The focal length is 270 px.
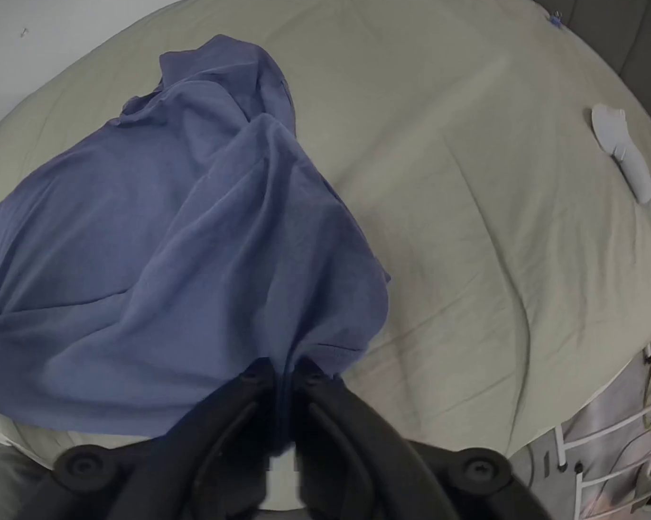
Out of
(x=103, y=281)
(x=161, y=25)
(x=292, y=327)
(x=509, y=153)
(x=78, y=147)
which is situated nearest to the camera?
(x=292, y=327)

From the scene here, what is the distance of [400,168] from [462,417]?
0.17m

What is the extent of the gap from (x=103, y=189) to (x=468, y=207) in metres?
0.32

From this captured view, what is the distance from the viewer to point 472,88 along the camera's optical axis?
0.22 m

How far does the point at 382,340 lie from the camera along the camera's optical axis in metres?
0.15

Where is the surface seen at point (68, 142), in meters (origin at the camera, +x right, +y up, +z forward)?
(-0.377, 0.173, 0.247)

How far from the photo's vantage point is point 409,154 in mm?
194

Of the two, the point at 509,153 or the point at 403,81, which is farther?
the point at 403,81

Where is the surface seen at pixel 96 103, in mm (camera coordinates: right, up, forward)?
(-364, 254, 275)

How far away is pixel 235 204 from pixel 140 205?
109 mm

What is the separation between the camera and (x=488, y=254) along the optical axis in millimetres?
165

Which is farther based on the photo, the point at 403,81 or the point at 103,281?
the point at 403,81

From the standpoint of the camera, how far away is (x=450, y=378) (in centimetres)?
14.2

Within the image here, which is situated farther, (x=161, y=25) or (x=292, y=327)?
(x=161, y=25)

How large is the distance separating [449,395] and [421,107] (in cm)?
22.7

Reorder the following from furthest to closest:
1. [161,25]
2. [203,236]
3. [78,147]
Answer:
[161,25]
[78,147]
[203,236]

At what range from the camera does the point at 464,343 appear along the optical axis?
148mm

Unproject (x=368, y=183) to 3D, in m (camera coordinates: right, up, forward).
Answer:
(0.032, 0.054, 0.187)

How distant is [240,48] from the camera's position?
0.811ft

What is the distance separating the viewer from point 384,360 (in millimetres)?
148

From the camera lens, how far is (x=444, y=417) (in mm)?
135

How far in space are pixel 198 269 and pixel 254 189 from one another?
0.06m

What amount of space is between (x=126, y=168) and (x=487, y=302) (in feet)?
1.03
